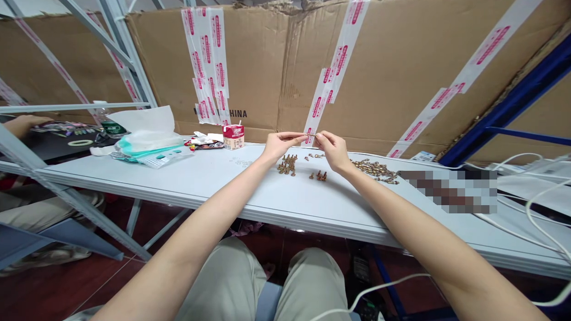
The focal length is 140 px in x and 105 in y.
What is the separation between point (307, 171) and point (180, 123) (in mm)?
602

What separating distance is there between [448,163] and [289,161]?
552 mm

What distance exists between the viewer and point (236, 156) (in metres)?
0.441

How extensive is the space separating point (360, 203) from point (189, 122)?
69.1cm

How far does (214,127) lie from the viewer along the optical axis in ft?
1.911

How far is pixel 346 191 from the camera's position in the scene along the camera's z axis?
1.093ft

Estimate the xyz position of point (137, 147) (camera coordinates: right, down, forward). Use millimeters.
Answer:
(-371, -43, 315)

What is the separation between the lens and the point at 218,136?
53.9 cm

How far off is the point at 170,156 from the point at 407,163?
731 millimetres

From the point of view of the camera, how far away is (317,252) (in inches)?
19.32

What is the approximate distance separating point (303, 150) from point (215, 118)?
391 millimetres

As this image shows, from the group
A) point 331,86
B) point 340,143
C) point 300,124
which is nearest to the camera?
point 340,143

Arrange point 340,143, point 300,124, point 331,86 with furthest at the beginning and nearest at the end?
point 300,124 > point 331,86 > point 340,143

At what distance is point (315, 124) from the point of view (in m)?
0.527

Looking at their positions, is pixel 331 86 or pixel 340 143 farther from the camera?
pixel 331 86

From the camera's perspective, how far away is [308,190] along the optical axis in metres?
0.326

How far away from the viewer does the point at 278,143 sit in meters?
0.297

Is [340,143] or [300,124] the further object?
[300,124]

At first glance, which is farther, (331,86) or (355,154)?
(355,154)

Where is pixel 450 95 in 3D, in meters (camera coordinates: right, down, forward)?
(0.453, -0.242, 0.456)

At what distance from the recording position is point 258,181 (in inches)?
10.54

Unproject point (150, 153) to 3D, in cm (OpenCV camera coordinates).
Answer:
(-35.3, -2.6, 33.2)

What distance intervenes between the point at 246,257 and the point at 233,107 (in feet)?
2.194
